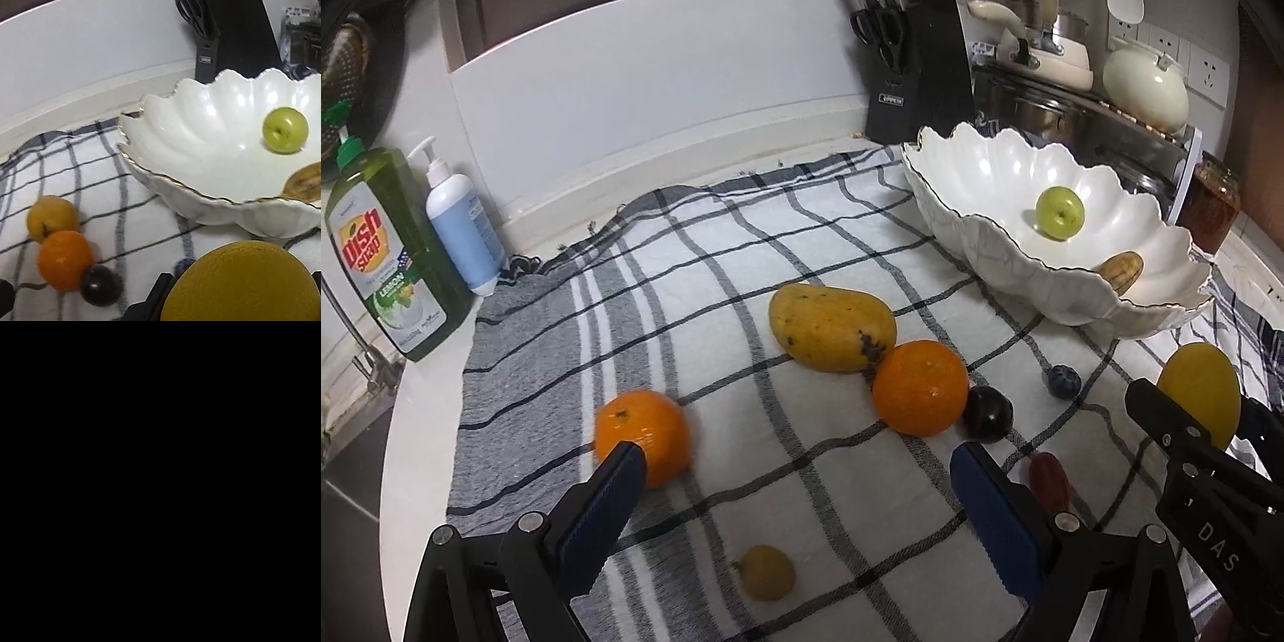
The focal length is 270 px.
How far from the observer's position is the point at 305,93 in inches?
12.37

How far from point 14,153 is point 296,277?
47.4 centimetres

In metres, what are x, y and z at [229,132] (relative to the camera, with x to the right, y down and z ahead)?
(0.082, -0.035, 0.328)

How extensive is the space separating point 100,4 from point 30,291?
0.47 m

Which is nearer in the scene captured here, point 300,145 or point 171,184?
point 171,184

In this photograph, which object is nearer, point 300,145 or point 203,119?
point 300,145

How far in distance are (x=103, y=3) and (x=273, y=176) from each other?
44.5cm

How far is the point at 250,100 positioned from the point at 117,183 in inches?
7.74

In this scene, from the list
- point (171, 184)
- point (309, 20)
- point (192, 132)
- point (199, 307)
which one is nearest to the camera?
point (199, 307)

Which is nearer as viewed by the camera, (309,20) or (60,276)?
(60,276)

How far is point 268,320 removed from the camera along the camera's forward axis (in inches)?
2.44

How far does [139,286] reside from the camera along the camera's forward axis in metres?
0.18

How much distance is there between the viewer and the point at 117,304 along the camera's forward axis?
16.7 centimetres

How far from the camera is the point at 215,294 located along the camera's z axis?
0.07 metres

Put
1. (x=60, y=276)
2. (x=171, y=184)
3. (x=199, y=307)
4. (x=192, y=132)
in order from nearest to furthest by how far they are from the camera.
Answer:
(x=199, y=307)
(x=171, y=184)
(x=60, y=276)
(x=192, y=132)

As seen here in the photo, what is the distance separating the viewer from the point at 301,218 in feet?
0.41

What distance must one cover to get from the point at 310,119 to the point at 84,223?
0.29 metres

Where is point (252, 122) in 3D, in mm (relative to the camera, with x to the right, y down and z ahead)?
(113, -50, 330)

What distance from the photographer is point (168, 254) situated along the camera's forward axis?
0.643 ft

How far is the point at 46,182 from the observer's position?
0.35 meters

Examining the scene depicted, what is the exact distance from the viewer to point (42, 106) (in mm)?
506

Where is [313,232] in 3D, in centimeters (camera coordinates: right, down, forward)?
(11.3, 5.3, 17.8)

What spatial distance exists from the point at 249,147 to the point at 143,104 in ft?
0.42
